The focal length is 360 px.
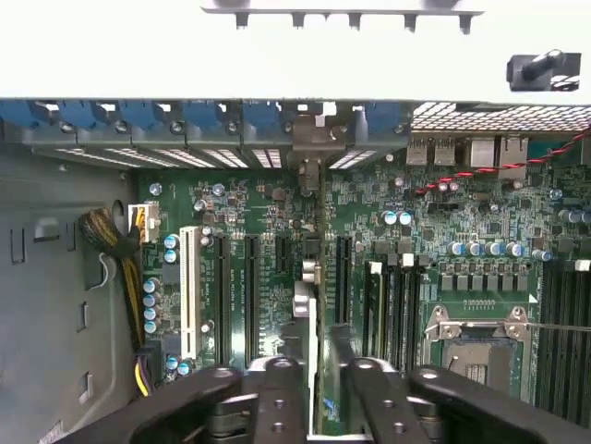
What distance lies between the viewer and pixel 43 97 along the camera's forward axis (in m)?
0.092

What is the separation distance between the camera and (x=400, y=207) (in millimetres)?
245

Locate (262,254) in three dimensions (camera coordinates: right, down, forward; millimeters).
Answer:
(-21, 19, 245)

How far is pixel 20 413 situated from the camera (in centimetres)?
14.5

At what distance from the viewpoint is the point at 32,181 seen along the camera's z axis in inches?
5.88

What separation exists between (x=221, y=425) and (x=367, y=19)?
10.42 inches

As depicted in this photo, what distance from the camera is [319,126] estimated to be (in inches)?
5.23

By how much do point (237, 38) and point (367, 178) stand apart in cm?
16.6

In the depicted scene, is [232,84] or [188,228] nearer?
[232,84]

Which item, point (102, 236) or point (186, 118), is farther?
point (102, 236)

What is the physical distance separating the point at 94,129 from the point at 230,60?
0.229 ft

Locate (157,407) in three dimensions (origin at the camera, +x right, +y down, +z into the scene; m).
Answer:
(-0.032, 0.043, 0.085)

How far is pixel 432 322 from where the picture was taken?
0.820 ft

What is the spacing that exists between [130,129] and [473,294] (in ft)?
0.764

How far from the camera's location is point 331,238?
0.803 feet

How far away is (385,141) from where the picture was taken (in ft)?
0.442

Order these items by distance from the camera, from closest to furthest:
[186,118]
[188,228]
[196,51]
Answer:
[196,51] < [186,118] < [188,228]
